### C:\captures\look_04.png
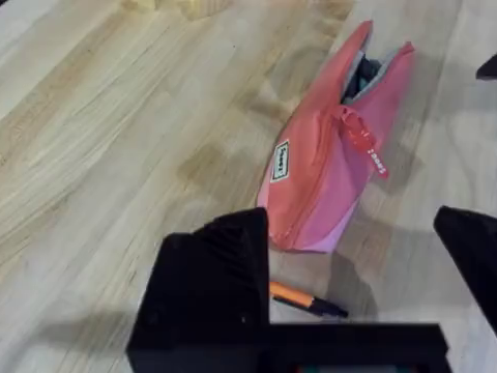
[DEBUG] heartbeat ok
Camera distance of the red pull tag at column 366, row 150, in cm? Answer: 29.5
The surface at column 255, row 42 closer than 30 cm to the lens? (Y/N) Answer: N
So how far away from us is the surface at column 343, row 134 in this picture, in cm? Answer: 28.6
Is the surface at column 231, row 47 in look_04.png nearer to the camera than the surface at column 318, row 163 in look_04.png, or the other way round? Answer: surface at column 318, row 163 in look_04.png
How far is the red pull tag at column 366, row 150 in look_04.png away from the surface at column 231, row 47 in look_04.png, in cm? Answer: 21.2
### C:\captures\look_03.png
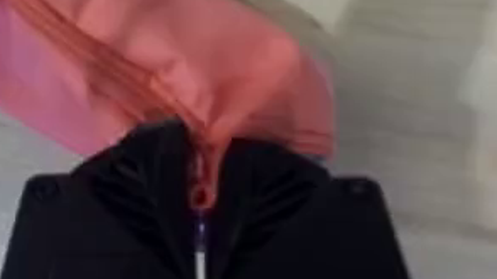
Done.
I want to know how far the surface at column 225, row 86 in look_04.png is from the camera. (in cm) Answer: 40.0
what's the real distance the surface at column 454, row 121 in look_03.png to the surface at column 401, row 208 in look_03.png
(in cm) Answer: 4.9
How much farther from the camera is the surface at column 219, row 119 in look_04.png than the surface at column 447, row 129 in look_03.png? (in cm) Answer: 8.4
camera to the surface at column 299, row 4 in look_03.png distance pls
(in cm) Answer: 29.2
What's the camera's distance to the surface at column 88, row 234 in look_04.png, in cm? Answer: 31.5
